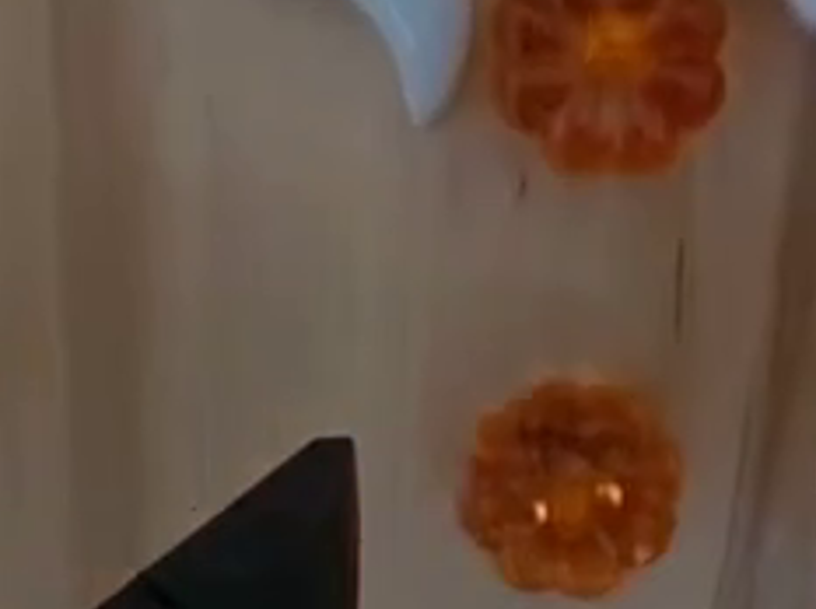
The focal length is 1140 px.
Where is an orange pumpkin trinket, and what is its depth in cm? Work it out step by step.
Pixel: (576, 456)
Endpoints: (467, 472), (678, 502)
Apparent size = √((678 - 467)² + (502 - 472)²) = 213 px
Physical size ≈ 2.3 cm
Distance = focal length · physical size / apparent size = 1140 · 2.3 / 213 = 12.3 cm
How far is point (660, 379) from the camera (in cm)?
12.4
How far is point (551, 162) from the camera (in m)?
0.11
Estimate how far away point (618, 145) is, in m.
0.11
